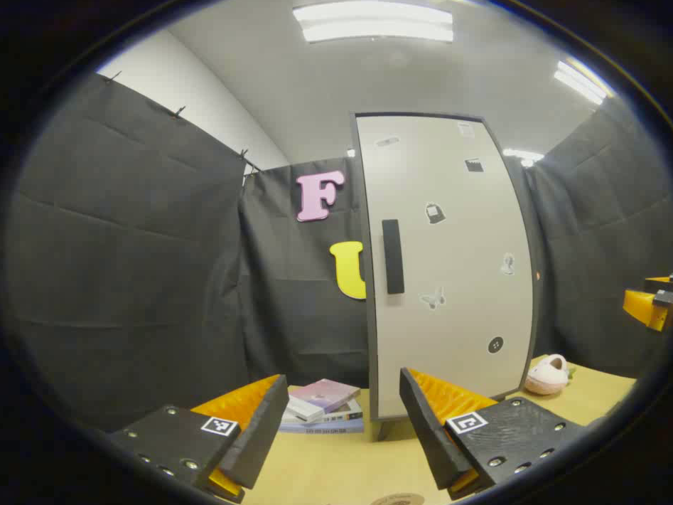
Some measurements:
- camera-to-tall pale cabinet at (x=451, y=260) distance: 377 millimetres
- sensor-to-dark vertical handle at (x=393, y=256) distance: 347 millimetres
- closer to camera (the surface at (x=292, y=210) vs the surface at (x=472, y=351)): the surface at (x=472, y=351)
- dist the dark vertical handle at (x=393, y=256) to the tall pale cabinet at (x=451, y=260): 125 millimetres
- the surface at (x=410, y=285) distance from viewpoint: 370 millimetres
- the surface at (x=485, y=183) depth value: 408 millimetres
